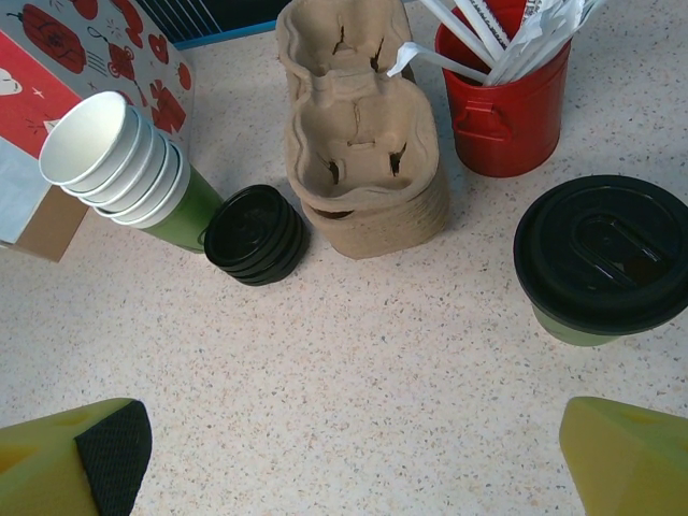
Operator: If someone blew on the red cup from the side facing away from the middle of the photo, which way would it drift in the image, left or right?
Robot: left
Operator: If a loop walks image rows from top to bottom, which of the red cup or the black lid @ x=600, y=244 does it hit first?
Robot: the red cup
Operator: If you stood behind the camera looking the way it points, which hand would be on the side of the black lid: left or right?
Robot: right
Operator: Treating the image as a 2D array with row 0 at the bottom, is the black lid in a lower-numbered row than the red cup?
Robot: yes
